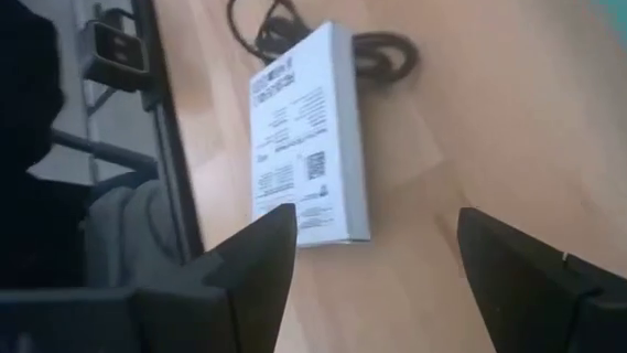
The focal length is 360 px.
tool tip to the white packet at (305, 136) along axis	9.2 cm
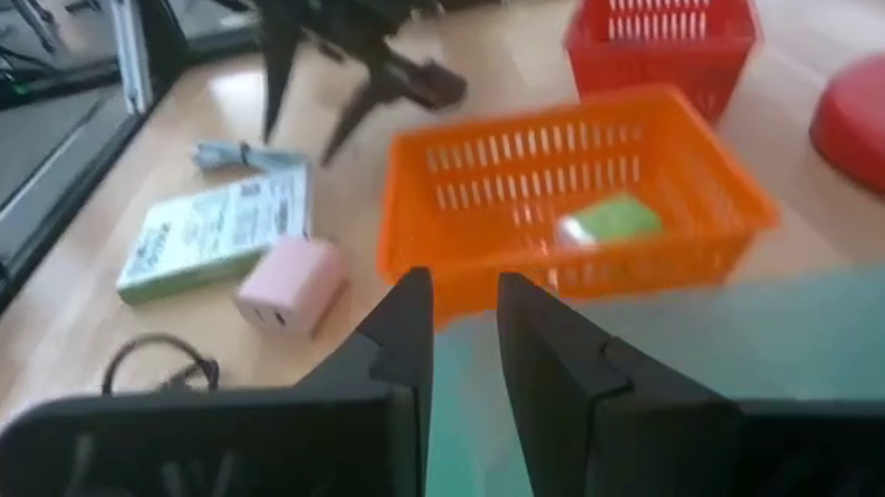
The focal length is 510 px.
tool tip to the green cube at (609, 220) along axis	12.0 cm
